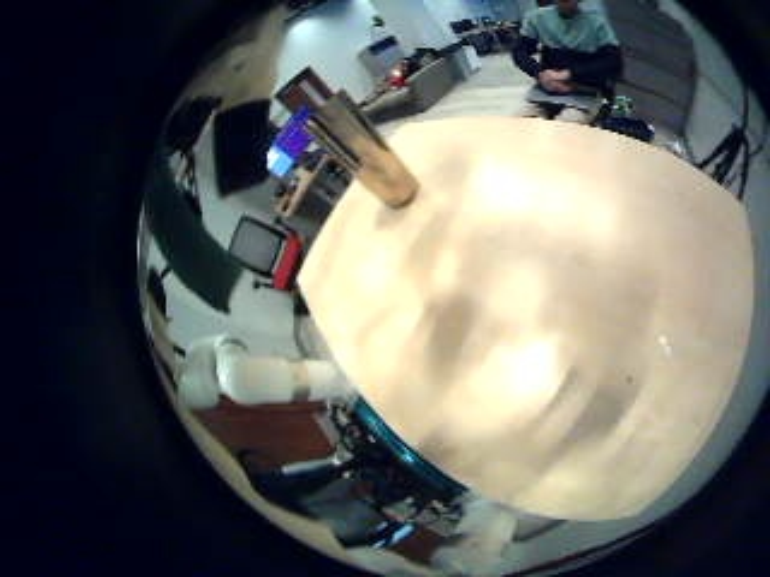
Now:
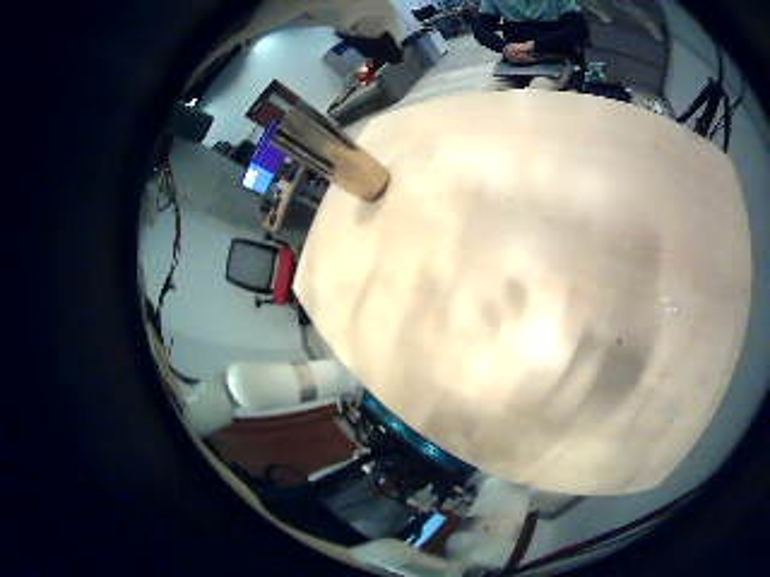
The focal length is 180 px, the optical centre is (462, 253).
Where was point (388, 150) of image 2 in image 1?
[415, 162]
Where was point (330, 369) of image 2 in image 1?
[327, 371]
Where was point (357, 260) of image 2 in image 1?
[370, 265]
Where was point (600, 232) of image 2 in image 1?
[608, 273]
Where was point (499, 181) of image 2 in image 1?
[519, 212]
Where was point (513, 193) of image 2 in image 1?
[532, 226]
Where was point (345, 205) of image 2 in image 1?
[367, 207]
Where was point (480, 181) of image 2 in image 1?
[501, 209]
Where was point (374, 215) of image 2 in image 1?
[397, 222]
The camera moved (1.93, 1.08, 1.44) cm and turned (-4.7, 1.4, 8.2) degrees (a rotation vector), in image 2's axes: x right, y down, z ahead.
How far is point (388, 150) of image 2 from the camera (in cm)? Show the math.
Match in image 1: (415, 162)
Lens distortion: too large to triangulate
Depth by eye ~ 45.8 cm
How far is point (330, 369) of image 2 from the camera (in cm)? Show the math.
Match in image 1: (327, 371)
Lens distortion: too large to triangulate
Depth by eye ~ 31.8 cm
